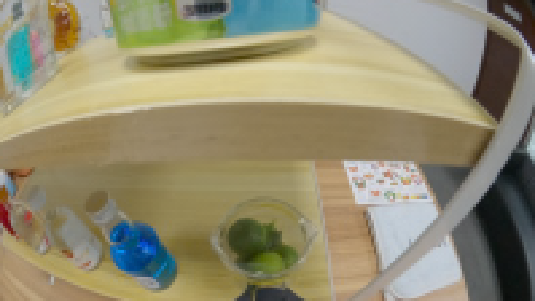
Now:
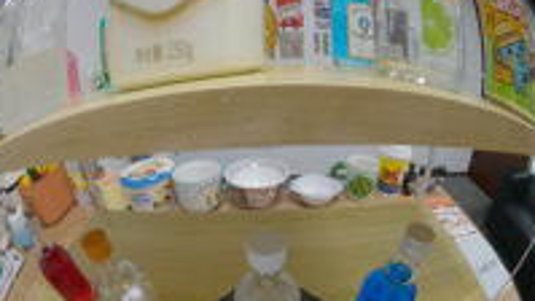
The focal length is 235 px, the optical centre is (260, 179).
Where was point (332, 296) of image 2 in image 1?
hidden
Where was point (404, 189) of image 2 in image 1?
hidden
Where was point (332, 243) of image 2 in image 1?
[168, 187]
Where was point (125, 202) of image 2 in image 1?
hidden
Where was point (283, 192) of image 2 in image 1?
hidden
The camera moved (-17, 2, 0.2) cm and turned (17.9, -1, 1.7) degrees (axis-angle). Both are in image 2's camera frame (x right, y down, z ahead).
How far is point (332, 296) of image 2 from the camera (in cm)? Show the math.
Same point in image 1: hidden, so can't triangulate
Estimated depth ~ 17.3 cm
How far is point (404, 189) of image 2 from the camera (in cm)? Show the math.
Same point in image 1: hidden, so can't triangulate
Estimated depth ~ 57.1 cm
